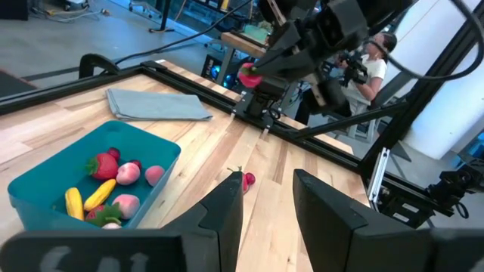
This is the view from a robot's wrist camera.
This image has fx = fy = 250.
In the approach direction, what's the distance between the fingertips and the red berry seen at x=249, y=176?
About 33.4 centimeters.
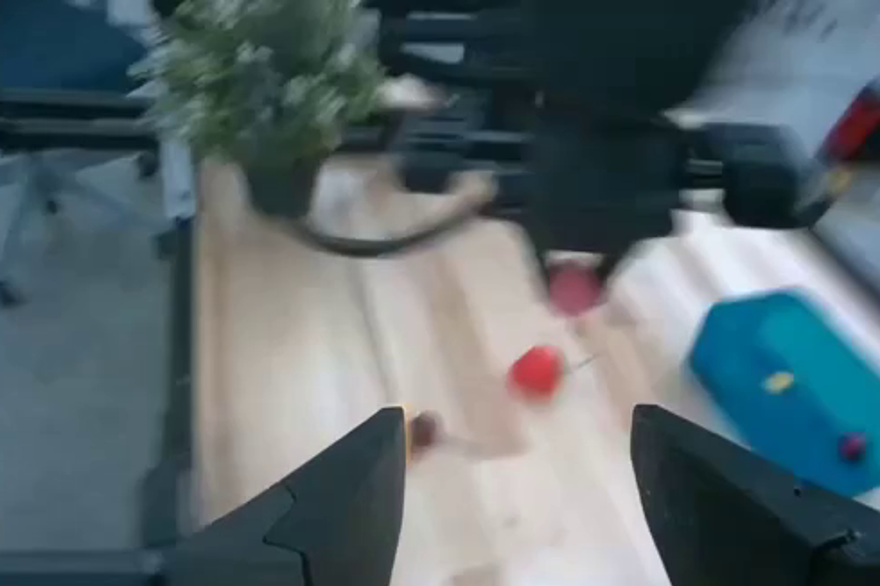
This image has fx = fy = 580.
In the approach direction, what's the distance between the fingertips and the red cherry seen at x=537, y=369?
About 33.2 centimeters.
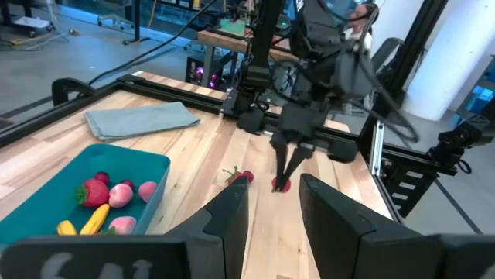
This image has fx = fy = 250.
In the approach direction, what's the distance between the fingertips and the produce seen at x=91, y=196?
About 20.5 centimeters.
